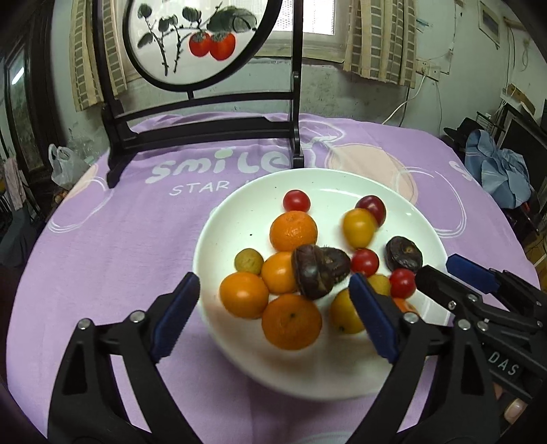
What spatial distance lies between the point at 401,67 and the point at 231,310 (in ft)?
3.16

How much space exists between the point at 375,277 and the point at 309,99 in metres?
0.91

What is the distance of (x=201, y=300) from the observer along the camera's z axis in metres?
0.14

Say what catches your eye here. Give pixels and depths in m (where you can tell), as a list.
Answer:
- white plate [219,239]: 0.201 m
- plastic bag [65,164]
- dark brown fruit [313,273]: 0.131 m

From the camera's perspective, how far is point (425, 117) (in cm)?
83.3

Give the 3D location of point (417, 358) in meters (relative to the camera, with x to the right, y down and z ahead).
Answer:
(0.048, 0.047, 0.045)

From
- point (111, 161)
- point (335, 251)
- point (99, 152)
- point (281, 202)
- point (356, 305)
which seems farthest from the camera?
point (99, 152)

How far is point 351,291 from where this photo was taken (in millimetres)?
107

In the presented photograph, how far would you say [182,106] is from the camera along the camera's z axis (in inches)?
11.30

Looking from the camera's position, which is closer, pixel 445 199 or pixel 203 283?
pixel 203 283

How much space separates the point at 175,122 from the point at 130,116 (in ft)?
0.46

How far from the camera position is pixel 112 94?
0.824 feet

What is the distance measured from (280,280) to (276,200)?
0.12 m

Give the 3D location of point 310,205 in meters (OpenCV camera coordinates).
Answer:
(0.042, -0.013, 0.238)

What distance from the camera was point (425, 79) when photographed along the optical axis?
2.250 feet

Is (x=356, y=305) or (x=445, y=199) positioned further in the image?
(x=445, y=199)

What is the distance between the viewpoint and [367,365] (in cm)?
12.3

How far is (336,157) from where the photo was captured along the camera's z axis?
1.077 ft
